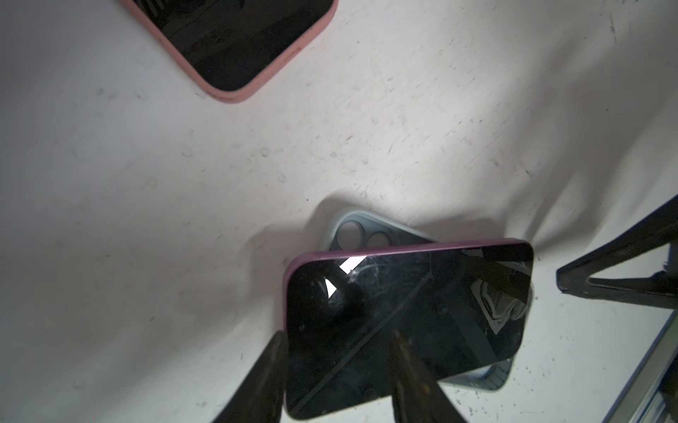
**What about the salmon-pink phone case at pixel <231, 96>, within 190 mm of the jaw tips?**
Yes

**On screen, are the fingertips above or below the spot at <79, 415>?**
Above

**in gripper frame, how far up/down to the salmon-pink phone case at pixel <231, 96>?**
82 mm up

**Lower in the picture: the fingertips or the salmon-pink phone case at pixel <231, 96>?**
The fingertips

